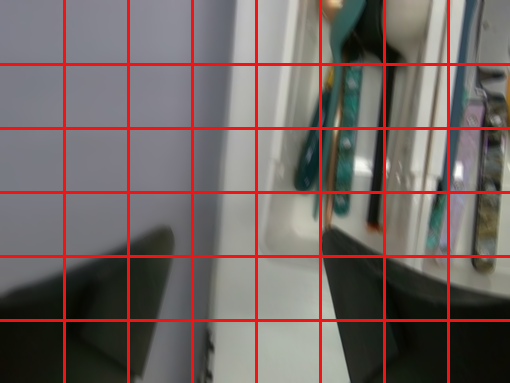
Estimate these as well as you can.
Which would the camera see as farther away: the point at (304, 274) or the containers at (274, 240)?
The point at (304, 274)
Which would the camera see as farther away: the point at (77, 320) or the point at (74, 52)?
The point at (74, 52)
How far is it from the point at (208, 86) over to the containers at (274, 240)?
173 millimeters
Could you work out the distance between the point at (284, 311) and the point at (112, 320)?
208 millimeters
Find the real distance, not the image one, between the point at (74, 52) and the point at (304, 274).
230 millimeters
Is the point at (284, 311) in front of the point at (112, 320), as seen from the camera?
No
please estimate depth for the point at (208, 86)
310 millimeters
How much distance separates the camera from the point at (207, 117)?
311 millimeters
